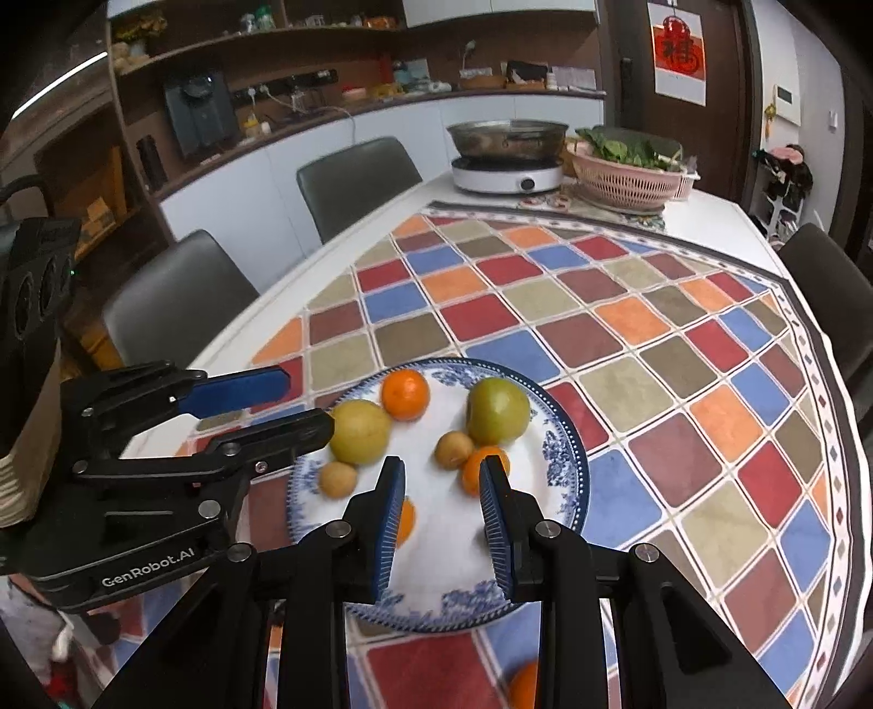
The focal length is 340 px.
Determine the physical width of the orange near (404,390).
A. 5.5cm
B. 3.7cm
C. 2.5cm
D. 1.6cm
B
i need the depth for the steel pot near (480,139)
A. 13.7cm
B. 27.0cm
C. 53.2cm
C
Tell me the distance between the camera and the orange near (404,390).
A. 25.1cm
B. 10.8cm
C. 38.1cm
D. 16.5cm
A
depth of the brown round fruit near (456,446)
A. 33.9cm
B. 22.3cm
B
